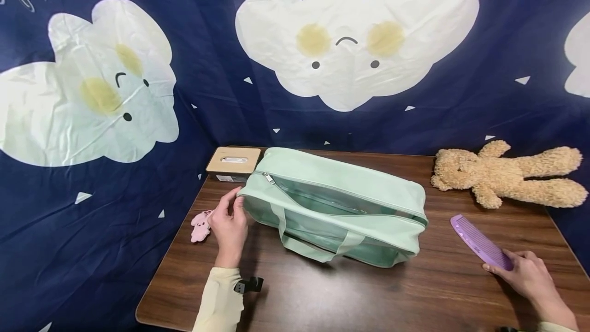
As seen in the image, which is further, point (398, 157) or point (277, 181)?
point (398, 157)

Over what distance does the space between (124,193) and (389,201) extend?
51.8 centimetres

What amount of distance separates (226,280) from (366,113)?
1.803 feet

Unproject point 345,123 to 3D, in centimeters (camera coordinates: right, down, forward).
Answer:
(12.9, -14.0, 65.7)

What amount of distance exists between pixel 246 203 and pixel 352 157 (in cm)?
40.5

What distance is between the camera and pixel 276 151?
0.458 m

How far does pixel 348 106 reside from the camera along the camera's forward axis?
0.595 metres

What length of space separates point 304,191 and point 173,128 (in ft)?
1.345

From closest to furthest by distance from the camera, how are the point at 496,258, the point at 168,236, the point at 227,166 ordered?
the point at 496,258
the point at 168,236
the point at 227,166

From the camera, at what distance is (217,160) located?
0.713 metres

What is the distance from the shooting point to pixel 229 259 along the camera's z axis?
0.391m

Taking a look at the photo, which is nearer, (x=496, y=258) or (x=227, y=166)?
(x=496, y=258)

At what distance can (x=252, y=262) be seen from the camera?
0.556 m

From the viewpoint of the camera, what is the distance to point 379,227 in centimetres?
34.7

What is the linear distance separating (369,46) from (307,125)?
0.970ft

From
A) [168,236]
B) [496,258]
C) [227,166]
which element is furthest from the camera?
[227,166]

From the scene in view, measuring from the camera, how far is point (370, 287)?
19.69 inches

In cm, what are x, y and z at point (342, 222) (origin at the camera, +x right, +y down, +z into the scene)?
(6.5, 10.3, 35.0)

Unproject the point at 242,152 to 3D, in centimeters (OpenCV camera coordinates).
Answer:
(-20.5, -4.9, 73.8)

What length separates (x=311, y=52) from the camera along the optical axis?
0.489 metres

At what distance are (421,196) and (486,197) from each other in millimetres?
326

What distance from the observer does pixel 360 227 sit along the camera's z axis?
1.134 feet

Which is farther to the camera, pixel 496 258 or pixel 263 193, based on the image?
pixel 496 258
